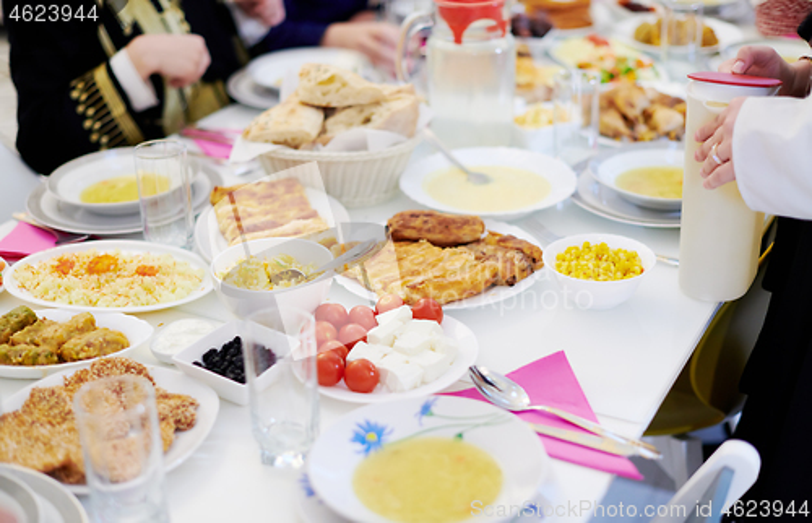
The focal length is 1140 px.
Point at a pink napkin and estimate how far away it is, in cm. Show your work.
Position in the image: (567, 398)
Edges: (518, 369), (630, 478)
Size in the image = sqrt((630 - 518)**2 + (478 - 369)**2) = 156 px
Real size ~ 16.1 cm
Distance from the camera = focal length * real size / size in the image = 1140 * 16.1 / 156 = 117.7 cm
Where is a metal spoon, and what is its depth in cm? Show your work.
Position in the image: (520, 401)
Edges: (468, 371), (661, 457)
Size in the image = sqrt((661 - 468)**2 + (457 - 371)**2) = 211 px
Real size ~ 21.5 cm
Distance from the camera = focal length * real size / size in the image = 1140 * 21.5 / 211 = 116.2 cm
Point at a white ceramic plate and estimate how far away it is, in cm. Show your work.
Position in the image: (473, 299)
Edges: (345, 288), (541, 272)
Size in the image = sqrt((541 - 345)**2 + (288 - 272)**2) = 197 px
Real size ~ 22.7 cm
Distance from the camera = focal length * real size / size in the image = 1140 * 22.7 / 197 = 131.4 cm
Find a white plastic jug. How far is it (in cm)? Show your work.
Position in the image: (716, 208)
Edges: (715, 301), (718, 73)
Size in the image = sqrt((718 - 715)**2 + (301 - 73)**2) = 228 px
Real size ~ 25.8 cm
Distance from the camera = focal length * real size / size in the image = 1140 * 25.8 / 228 = 129.0 cm
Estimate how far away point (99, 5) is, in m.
1.91
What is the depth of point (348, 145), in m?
1.54
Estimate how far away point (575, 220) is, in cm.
153.2
